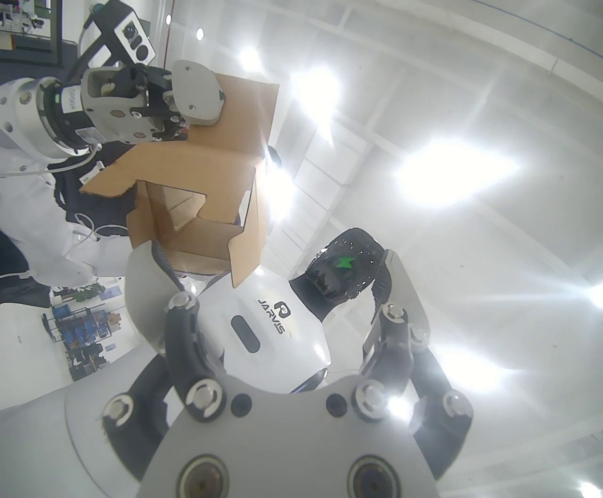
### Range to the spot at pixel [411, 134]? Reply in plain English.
The photo places the spot at pixel [411, 134] at a depth of 3.75 meters.

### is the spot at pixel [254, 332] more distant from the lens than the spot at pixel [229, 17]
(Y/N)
N.

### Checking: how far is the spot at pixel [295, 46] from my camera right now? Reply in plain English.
The distance between the lens and the spot at pixel [295, 46] is 4.40 meters.

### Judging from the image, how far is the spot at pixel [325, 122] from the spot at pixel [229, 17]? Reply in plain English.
The spot at pixel [325, 122] and the spot at pixel [229, 17] are 3.53 meters apart.

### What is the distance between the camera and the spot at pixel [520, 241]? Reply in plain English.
Looking through the camera, the spot at pixel [520, 241] is about 2.97 meters away.

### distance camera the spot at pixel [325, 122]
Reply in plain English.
Along the camera's viewing axis, the spot at pixel [325, 122] is 4.64 meters out.

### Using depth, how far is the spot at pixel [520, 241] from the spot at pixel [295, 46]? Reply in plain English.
The straight-line distance between the spot at pixel [520, 241] and the spot at pixel [295, 46] is 5.28 meters.

